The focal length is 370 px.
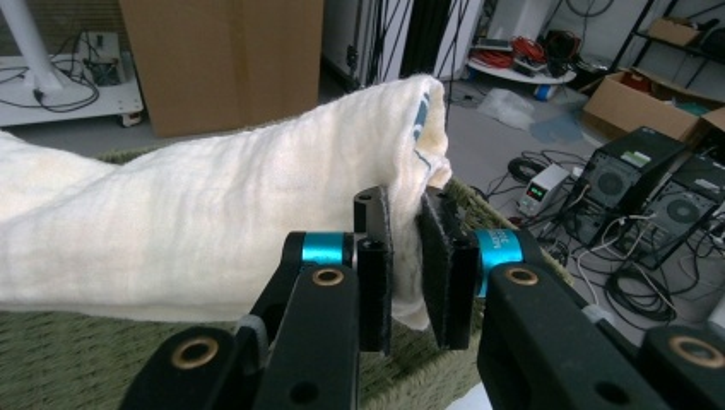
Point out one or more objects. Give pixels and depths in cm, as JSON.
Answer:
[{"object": "towel", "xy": [214, 231], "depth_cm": 12.6}]

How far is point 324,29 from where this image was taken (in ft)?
7.172

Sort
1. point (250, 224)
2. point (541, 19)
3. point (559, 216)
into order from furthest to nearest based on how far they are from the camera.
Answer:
1. point (541, 19)
2. point (559, 216)
3. point (250, 224)

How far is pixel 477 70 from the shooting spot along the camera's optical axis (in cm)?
259.4

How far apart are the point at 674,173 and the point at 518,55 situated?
4.892 ft

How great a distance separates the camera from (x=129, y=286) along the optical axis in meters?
0.127

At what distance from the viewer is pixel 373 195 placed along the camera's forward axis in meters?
0.097

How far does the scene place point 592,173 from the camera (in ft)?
4.297

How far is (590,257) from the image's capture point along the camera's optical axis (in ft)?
4.529

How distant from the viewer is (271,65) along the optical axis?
1.647m

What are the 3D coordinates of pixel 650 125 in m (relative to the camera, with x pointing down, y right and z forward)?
(-0.413, 1.509, 1.929)

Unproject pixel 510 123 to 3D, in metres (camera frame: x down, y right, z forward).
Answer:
(-0.474, 0.871, 2.179)

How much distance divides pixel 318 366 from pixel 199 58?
1.698 metres

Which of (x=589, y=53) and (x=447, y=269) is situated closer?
(x=447, y=269)

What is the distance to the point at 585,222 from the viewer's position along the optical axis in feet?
4.541

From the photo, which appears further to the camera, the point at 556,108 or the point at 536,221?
the point at 556,108

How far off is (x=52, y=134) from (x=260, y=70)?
0.902 m

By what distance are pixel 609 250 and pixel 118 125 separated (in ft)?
6.904
